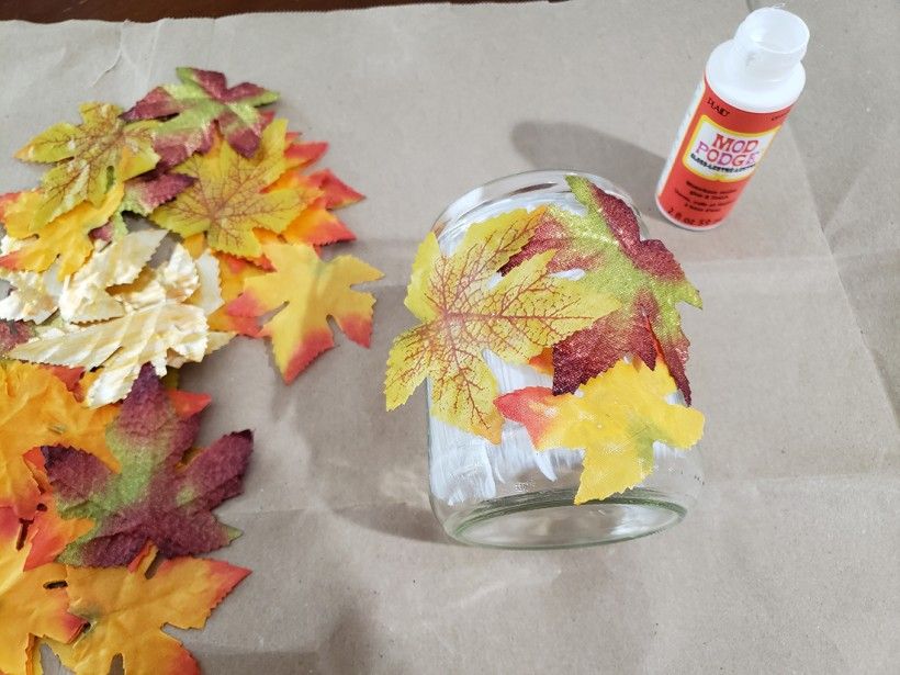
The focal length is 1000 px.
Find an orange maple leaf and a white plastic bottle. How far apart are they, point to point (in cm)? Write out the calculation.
Orange maple leaf: at (307, 303), depth ~ 43.6 cm
White plastic bottle: at (733, 117), depth ~ 38.5 cm
Gap across the image ~ 18.5 cm
Depth gap = 43.6 - 38.5 = 5.1 cm
Straight-line distance = sqrt(gap across the image**2 + depth gap**2) = sqrt(18.5**2 + 5.1**2) = 19.2 cm
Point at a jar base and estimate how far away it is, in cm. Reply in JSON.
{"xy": [563, 520], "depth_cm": 38.2}
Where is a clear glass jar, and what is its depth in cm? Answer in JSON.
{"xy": [520, 471], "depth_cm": 32.9}
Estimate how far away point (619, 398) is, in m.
0.318
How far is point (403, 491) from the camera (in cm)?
41.2
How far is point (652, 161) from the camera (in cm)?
48.8
